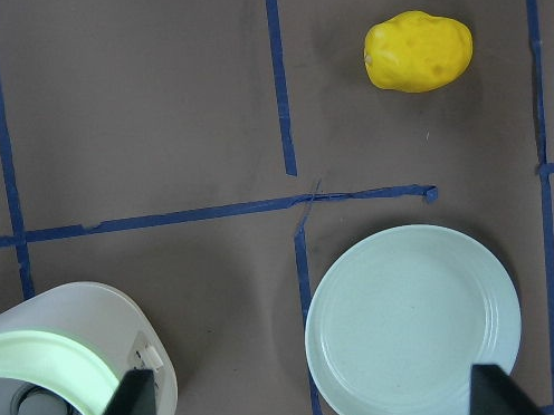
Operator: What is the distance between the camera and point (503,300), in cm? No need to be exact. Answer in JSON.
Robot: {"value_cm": 49}
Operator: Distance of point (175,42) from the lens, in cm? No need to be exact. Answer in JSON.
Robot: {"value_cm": 45}
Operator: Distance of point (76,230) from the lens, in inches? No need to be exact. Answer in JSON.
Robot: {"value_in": 18}
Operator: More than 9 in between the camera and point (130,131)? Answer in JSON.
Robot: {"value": true}
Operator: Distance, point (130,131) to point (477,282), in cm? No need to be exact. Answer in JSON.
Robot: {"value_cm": 35}
